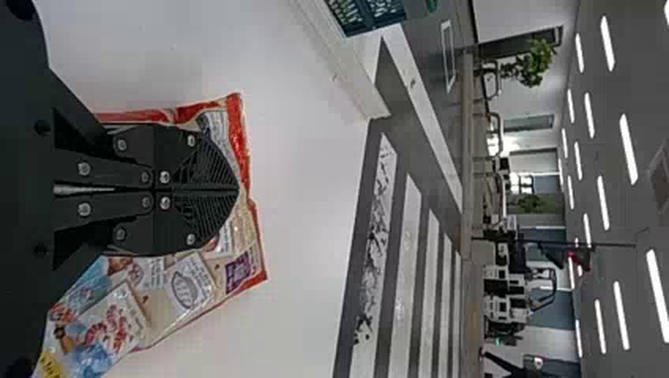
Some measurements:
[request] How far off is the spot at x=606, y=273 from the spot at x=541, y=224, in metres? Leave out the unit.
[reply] 5.3
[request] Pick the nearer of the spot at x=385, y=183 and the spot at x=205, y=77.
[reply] spot at x=205, y=77
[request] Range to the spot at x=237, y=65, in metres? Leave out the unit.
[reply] 0.4
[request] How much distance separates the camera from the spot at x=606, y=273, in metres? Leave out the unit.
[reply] 7.6
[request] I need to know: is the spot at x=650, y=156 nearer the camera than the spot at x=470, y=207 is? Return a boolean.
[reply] true
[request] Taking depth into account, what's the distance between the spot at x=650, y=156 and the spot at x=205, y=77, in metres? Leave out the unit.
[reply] 6.5
